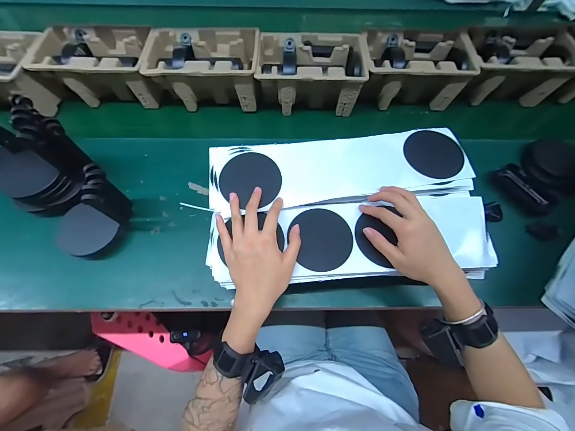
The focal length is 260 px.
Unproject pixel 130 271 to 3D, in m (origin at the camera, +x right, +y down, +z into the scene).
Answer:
(-0.266, 0.096, 0.436)

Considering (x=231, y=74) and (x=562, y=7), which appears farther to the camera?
(x=562, y=7)

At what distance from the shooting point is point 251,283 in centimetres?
32.9

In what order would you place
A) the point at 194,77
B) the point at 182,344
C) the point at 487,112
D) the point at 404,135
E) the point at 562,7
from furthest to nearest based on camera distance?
the point at 562,7 > the point at 487,112 > the point at 182,344 > the point at 194,77 > the point at 404,135

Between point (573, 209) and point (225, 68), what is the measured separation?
0.741 metres

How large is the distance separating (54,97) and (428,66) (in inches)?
31.86

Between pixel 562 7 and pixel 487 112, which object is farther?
pixel 562 7

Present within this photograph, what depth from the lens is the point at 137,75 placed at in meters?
0.514

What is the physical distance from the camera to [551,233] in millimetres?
485

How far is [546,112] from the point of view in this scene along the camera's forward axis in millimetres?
639

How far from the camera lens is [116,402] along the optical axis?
954 millimetres

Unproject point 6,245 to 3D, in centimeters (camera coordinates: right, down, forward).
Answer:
(-48.9, 5.2, 44.7)

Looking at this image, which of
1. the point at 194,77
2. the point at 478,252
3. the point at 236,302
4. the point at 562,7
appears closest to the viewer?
the point at 236,302

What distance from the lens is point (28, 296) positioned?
42.2cm

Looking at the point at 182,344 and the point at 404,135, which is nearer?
the point at 404,135

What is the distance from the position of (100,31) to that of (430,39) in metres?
0.730

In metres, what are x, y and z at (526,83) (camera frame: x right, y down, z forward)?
(0.554, -0.306, 0.596)

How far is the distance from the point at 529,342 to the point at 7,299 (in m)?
1.197

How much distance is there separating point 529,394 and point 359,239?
0.301 metres

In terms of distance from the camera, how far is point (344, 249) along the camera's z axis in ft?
1.217

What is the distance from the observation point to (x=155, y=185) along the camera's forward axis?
1.669 ft

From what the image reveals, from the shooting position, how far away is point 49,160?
41.3 cm

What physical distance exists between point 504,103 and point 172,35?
823 mm
